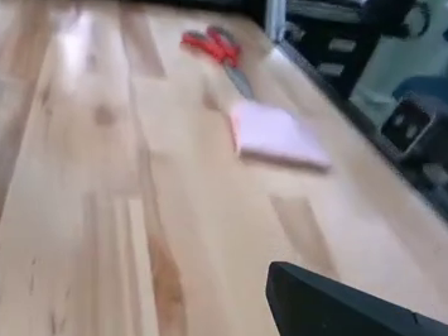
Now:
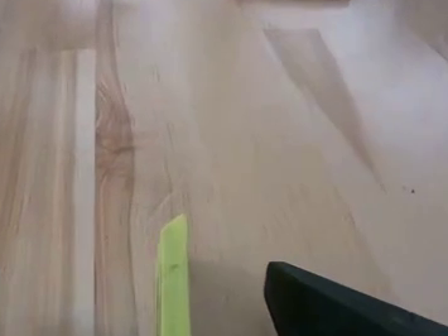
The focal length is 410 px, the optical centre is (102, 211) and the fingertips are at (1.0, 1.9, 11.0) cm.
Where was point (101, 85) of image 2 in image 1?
[151, 235]
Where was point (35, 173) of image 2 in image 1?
[112, 315]
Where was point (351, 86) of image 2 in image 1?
[335, 256]
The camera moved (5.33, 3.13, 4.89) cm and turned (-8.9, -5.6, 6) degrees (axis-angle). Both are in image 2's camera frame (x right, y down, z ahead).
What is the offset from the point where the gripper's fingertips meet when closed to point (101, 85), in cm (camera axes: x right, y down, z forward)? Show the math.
In image 1: (151, 235)
Lens distortion: small
Corrected for the turn = (151, 235) rotated by (8.9, 5.6, -6) degrees = (191, 164)
Parallax in x = 191 − 101 = 90 px
Pixels from centre = 191 − 102 = 89 px
Depth = (focal length × move right − pixels from centre × move ahead) / parallax = (410 × 5.33 − 89 × 4.89) / 90 = (2185.3 − 435.21) / 90 = 1750.09 / 90 = 19.4 cm
Right of the camera = (x − centre x) × depth / focal length = (101 − 102) × 19.4 / 410 = 0.0 cm
Down from the camera = (y − centre y) × depth / focal length = (85 − 211) × 19.4 / 410 = -6.0 cm
Offset = (right, down, depth) − fingertips = (0.0, -6.0, 19.4) − (1.0, 1.9, 11.0) = (-1.0, -7.9, 8.4) cm
If I closed now, would that point be between the fingertips? no
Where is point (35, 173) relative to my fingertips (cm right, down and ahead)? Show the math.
In image 1: (112, 315)
Lens distortion: small
Corrected for the turn = (112, 315) rotated by (8.9, 5.6, -6) degrees = (159, 246)
Parallax in x = 159 − 35 = 124 px
Pixels from centre = 159 − 102 = 57 px
Depth = (focal length × move right − pixels from centre × move ahead) / parallax = (410 × 5.33 − 57 × 4.89) / 124 = (2185.3 − 278.73) / 124 = 1906.57 / 124 = 15.4 cm
Right of the camera = (x − centre x) × depth / focal length = (35 − 102) × 15.4 / 410 = -2.5 cm
Down from the camera = (y − centre y) × depth / focal length = (173 − 211) × 15.4 / 410 = -1.4 cm
Offset = (right, down, depth) − fingertips = (-2.5, -1.4, 15.4) − (1.0, 1.9, 11.0) = (-3.5, -3.3, 4.4) cm
If I closed now, would that point be between the fingertips? no
